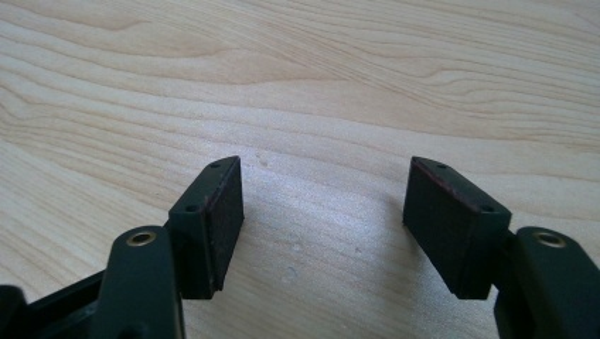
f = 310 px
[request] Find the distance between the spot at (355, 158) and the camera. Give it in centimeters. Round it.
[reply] 12 centimeters
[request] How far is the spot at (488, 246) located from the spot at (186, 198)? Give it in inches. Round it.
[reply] 3 inches
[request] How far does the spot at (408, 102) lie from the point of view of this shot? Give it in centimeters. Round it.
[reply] 14 centimeters
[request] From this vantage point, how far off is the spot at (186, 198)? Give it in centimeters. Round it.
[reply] 7 centimeters
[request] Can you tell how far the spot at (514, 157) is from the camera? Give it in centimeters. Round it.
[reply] 12 centimeters
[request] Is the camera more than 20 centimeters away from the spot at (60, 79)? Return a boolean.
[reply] false
